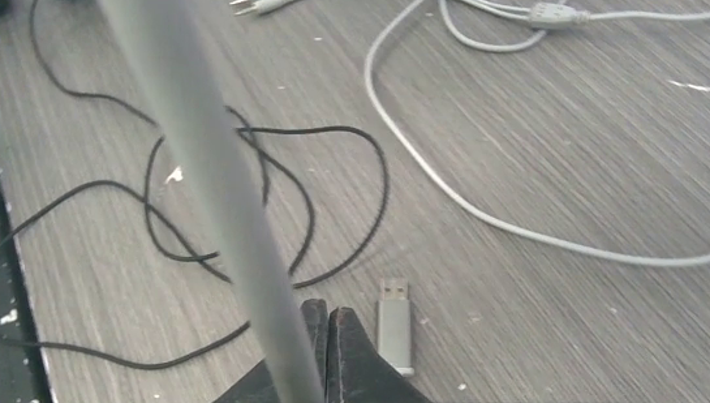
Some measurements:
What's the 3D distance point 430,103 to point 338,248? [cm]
Best guess: 10.7 cm.
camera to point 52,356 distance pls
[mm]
About 272 mm from the camera.
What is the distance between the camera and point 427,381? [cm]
I'd estimate 24.6 cm.
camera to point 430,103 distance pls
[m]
Approximately 0.335 m.
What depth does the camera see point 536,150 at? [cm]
Roughly 30.8 cm from the viewpoint.
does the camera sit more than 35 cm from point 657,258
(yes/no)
no
